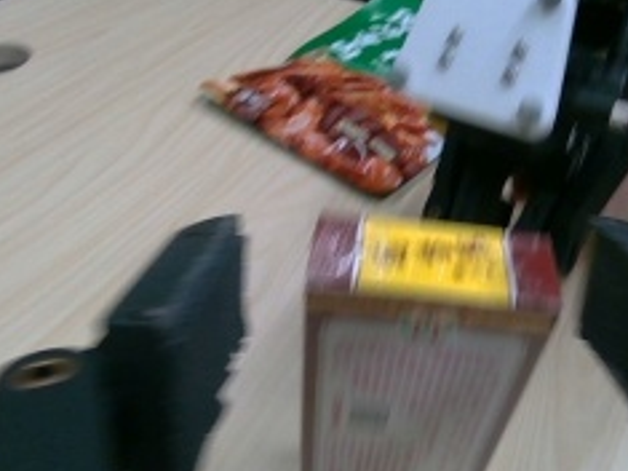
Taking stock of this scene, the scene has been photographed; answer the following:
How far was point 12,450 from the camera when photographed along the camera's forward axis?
0.057 m

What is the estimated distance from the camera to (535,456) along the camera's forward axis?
0.227m

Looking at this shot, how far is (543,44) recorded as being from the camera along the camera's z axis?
154 mm

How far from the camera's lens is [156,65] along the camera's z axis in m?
0.442

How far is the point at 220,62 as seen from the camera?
447 mm

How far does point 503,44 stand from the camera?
0.158 meters

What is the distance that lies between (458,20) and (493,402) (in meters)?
0.108

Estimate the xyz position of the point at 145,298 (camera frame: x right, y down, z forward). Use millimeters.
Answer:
(-21, 8, 75)

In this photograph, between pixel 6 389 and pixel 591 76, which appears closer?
pixel 6 389

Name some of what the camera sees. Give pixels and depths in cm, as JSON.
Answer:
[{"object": "carton", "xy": [418, 367], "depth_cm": 14.9}]

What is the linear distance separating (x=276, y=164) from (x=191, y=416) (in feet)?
0.946

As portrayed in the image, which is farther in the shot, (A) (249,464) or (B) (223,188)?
(B) (223,188)

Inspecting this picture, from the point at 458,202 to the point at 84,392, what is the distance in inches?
6.86

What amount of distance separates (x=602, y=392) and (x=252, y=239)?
18.4 centimetres

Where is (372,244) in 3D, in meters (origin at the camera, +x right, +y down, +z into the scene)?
(0.015, 0.002, 0.141)

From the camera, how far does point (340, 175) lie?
348 mm

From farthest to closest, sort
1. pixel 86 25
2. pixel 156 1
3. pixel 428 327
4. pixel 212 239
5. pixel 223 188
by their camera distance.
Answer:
pixel 156 1 > pixel 86 25 > pixel 223 188 > pixel 428 327 > pixel 212 239

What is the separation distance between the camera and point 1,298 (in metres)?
0.284
